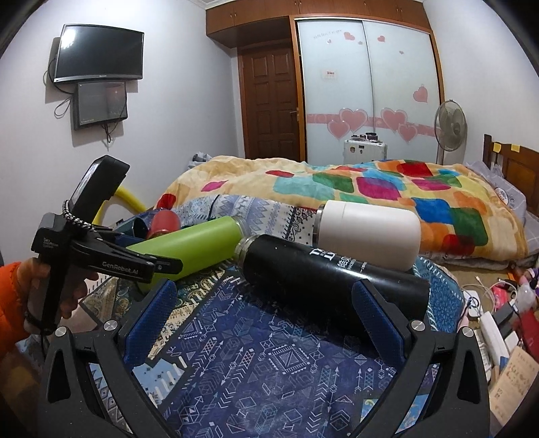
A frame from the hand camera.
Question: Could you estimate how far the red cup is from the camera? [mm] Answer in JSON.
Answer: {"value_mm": 317}

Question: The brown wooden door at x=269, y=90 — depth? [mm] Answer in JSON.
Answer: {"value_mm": 2347}

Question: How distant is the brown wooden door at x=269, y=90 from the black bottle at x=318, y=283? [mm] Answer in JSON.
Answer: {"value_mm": 2824}

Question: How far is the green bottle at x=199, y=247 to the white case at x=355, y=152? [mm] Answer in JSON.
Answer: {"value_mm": 1634}

